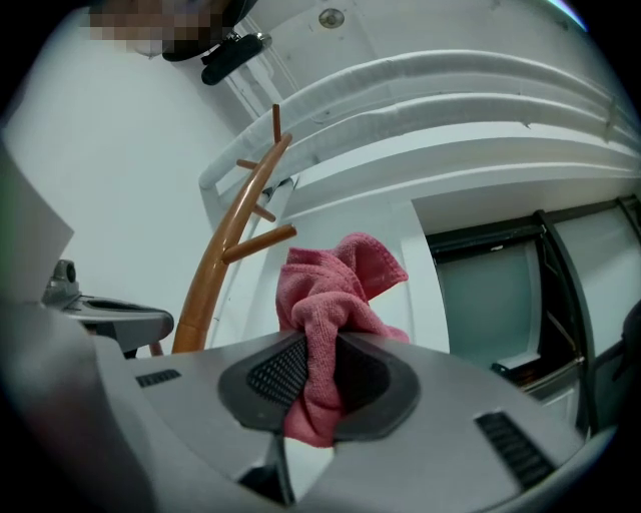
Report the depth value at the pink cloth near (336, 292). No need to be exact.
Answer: 10 cm.
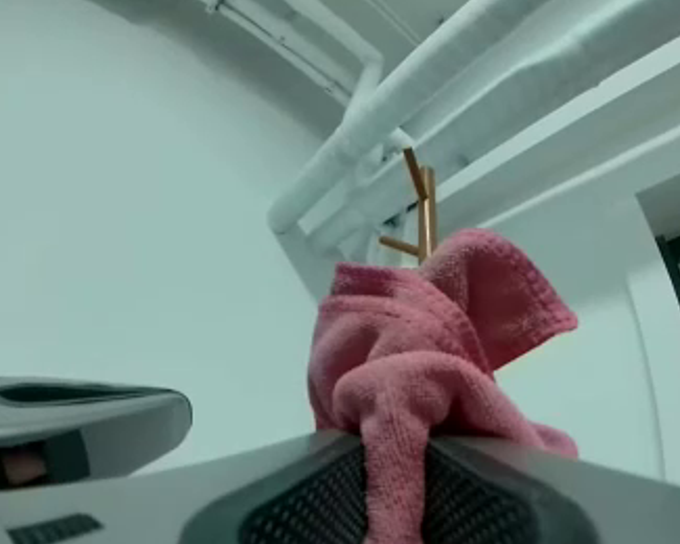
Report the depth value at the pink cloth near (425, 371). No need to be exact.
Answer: 9 cm.
